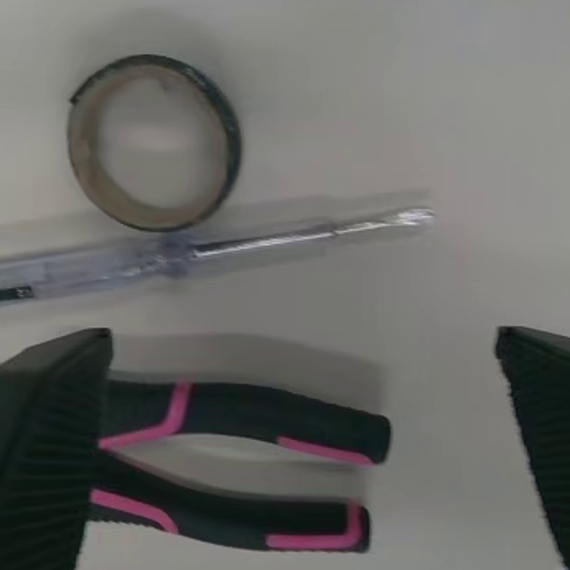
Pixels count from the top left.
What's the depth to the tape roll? 6.4 inches.
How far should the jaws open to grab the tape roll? 1.7 inches.
